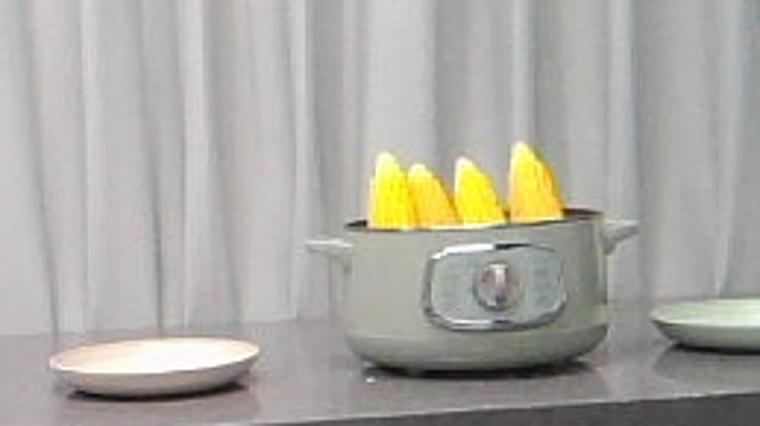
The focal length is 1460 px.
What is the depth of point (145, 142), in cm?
174.8
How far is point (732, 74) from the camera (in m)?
1.73
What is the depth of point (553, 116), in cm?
175.8
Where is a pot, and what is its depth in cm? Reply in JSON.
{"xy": [512, 292], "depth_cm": 123.5}
